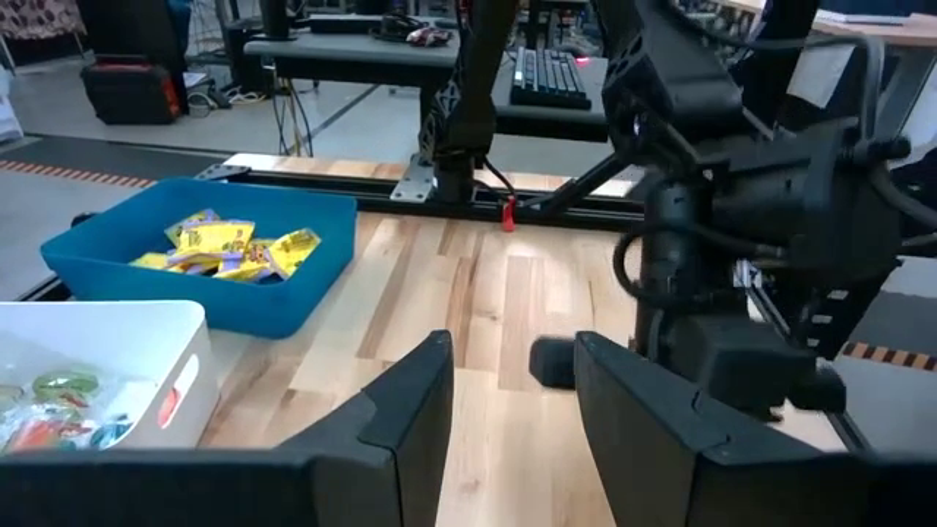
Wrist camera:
Exercise: find the lateral displacement from the fingertips to the blue tray at (x=265, y=309). Round it. Spell it out. Left by twenty centimetres.
How far must the end effector move forward until its tips are level with the blue tray at (x=265, y=309)? Round it. Spell it out. Twenty-nine centimetres.
Right or left: which way to slide the gripper toward the white tray at (x=138, y=338)? Left.
What's the approach-axis offset to the white tray at (x=138, y=338) from the fingertips? Round it. Spell it out. Twenty-three centimetres.
